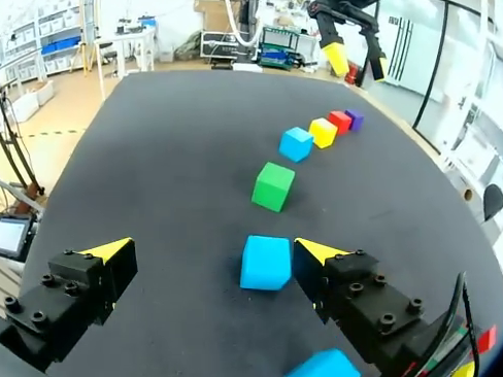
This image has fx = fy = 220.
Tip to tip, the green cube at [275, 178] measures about 4.1cm.
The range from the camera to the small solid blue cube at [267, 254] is 13.2cm.
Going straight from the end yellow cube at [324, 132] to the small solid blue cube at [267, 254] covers 21.6cm.
